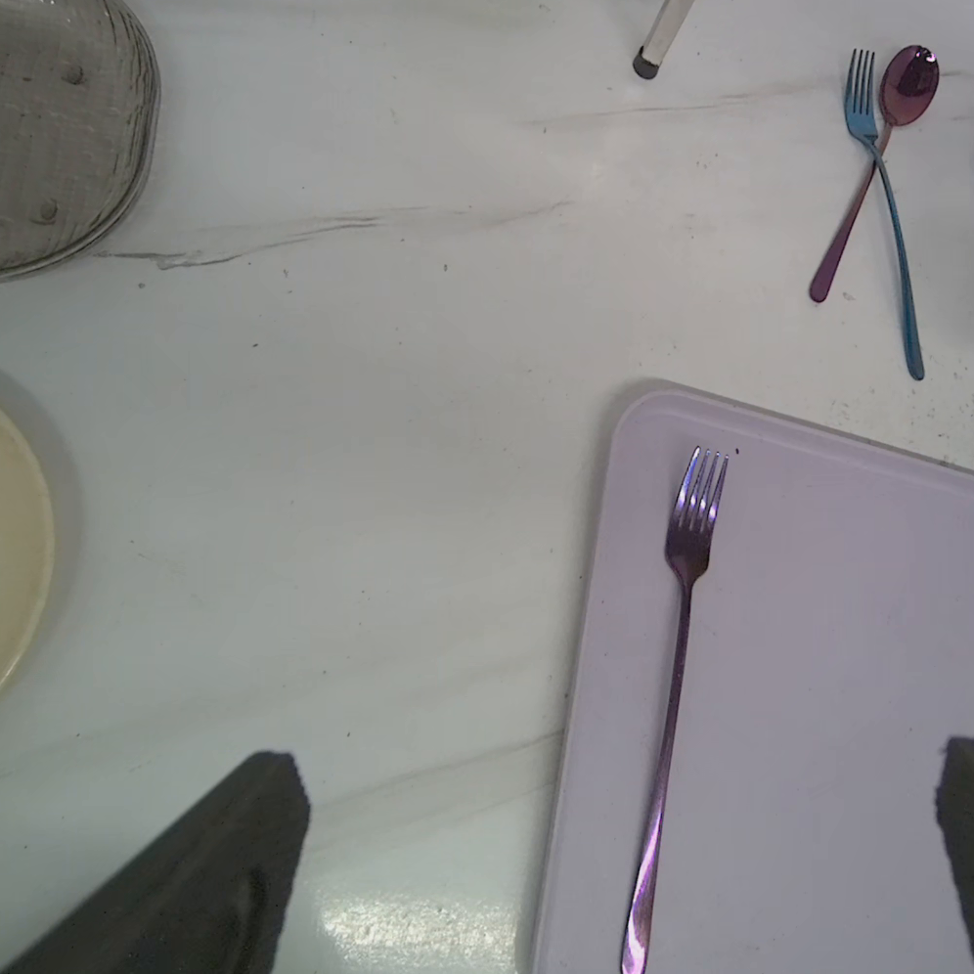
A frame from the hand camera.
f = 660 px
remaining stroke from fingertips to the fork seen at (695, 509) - 208 millimetres
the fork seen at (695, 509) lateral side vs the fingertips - Right
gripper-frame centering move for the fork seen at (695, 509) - 58 millimetres right, then 108 millimetres down
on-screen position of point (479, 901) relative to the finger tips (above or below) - Below
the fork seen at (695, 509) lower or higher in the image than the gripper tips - Higher
